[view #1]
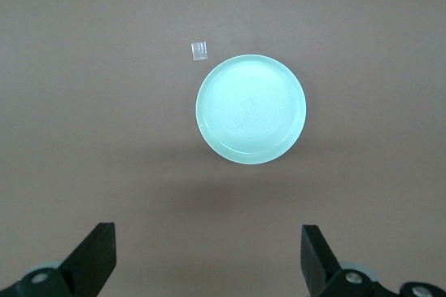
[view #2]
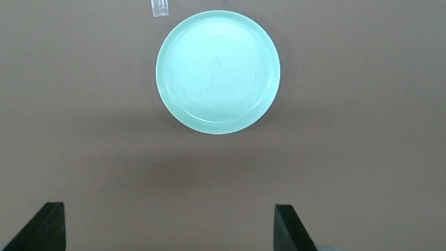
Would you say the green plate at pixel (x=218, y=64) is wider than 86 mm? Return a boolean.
true

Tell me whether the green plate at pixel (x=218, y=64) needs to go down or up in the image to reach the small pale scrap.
up

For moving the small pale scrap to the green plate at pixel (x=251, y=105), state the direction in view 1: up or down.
down

